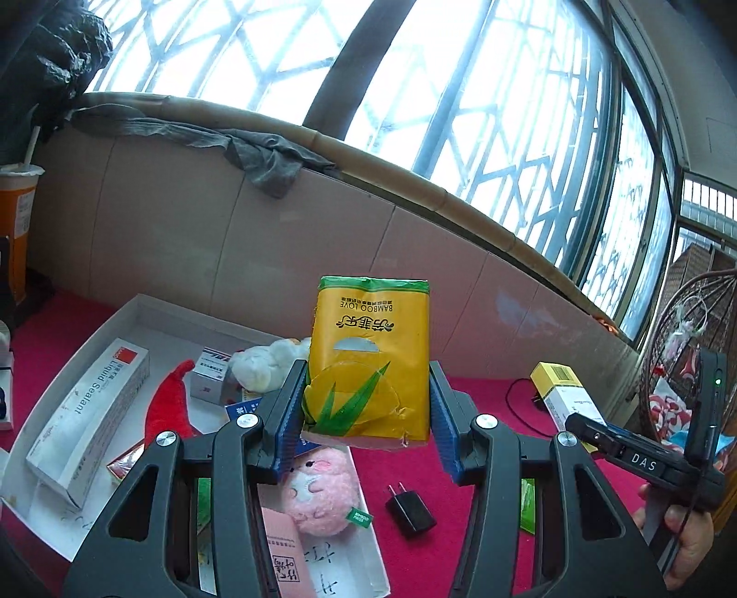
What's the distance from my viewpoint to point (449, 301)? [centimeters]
46.2
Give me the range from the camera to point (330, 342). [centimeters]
11.2
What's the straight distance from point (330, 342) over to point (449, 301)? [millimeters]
383
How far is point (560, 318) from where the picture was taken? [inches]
24.9
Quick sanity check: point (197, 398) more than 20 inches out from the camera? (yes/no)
No.
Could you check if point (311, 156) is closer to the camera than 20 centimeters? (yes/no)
No.
